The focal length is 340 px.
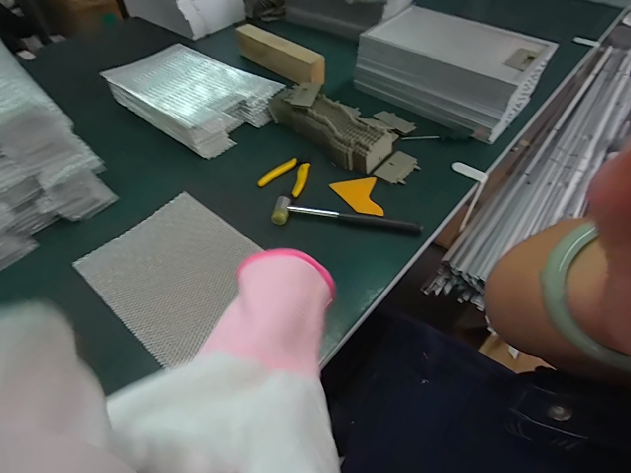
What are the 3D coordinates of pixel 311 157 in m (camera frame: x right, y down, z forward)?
(-0.007, -0.150, 0.641)

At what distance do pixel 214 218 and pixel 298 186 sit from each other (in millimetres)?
151

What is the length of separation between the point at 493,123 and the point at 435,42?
28.8 cm

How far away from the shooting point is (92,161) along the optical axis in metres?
0.513

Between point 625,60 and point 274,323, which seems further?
point 625,60

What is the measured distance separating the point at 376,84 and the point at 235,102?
317 mm

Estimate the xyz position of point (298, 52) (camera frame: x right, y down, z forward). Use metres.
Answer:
(-0.040, -0.434, 0.788)

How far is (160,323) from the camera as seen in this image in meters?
0.446

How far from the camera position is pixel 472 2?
3.976ft

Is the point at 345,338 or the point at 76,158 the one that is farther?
the point at 76,158

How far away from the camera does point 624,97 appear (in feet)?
3.182

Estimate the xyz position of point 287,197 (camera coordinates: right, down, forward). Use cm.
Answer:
(-4.7, -6.7, 56.7)

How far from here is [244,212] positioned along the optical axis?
57.9cm

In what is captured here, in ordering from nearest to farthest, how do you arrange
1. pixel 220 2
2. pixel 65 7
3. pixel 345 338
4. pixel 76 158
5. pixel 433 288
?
1. pixel 345 338
2. pixel 76 158
3. pixel 433 288
4. pixel 220 2
5. pixel 65 7

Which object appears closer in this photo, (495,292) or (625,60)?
(495,292)

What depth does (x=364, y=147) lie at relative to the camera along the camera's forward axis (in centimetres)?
59.1

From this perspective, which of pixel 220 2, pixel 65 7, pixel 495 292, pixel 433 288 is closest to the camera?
pixel 495 292

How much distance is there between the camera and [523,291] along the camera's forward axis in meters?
0.270

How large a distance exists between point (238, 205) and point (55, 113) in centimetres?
27.9

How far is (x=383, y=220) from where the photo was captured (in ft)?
1.728

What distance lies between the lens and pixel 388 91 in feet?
2.435

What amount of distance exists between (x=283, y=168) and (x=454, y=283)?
0.399 meters

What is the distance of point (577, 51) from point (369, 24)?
1.897ft
